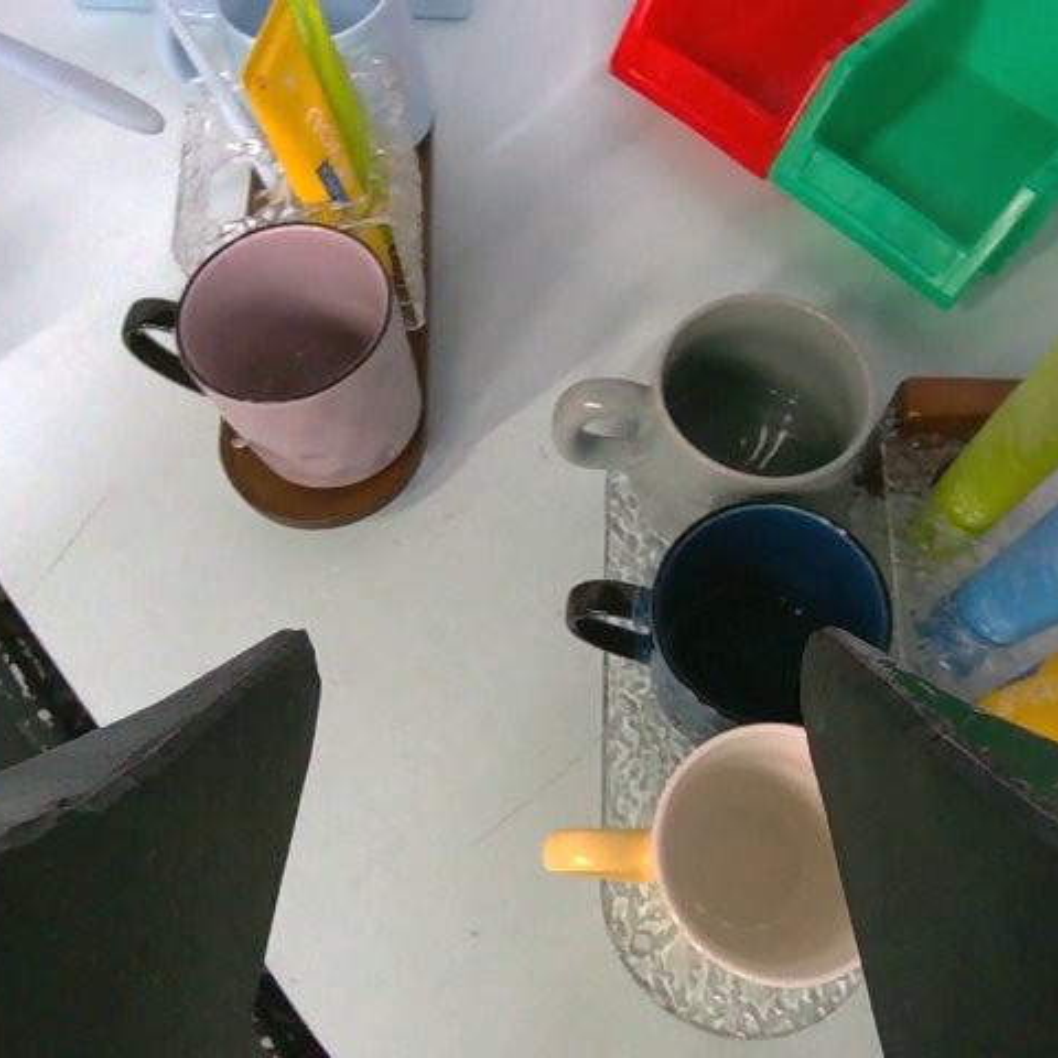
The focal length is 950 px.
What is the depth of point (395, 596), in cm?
44.7
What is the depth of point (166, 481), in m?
0.477
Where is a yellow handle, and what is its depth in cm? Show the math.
Position in the image: (607, 854)
Edges: (543, 856), (651, 856)
Size in pixels = 651 - 543 = 108 px
True size ≈ 3.7 cm
Distance from the camera = focal length · true size / size in pixels = 950 · 3.7 / 108 = 32.5 cm
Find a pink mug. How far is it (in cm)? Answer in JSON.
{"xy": [294, 358], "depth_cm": 45.0}
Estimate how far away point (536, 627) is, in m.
0.437
